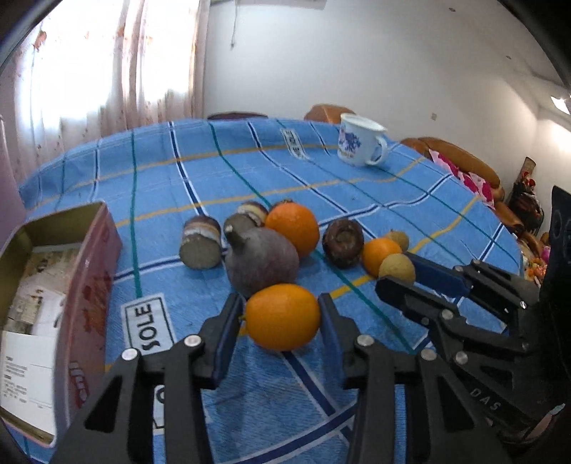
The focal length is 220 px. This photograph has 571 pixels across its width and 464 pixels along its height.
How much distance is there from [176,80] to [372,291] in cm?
218.9

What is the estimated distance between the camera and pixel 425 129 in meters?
2.068

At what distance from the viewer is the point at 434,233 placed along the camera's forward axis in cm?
24.3

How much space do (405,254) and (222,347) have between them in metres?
0.129

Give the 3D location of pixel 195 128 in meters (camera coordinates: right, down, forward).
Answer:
(-0.156, -0.215, 0.343)

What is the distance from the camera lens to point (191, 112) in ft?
5.880

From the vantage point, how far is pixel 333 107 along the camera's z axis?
131.2 centimetres

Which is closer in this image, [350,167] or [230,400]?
[230,400]

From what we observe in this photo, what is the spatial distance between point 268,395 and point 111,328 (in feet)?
0.374

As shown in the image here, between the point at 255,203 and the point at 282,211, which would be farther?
the point at 255,203

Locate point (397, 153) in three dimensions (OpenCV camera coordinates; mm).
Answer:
(278, -212, 425)

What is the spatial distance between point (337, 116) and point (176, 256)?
1454 mm

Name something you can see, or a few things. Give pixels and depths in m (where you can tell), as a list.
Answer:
- dark purple fruit (262,262): 0.128 m
- pink tin (54,307)

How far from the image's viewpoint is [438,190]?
1.087ft

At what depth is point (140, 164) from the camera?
0.983 feet

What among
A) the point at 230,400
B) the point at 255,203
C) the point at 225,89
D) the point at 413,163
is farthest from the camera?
the point at 225,89

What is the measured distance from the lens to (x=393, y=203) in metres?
0.294

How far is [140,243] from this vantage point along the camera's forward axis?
0.176m
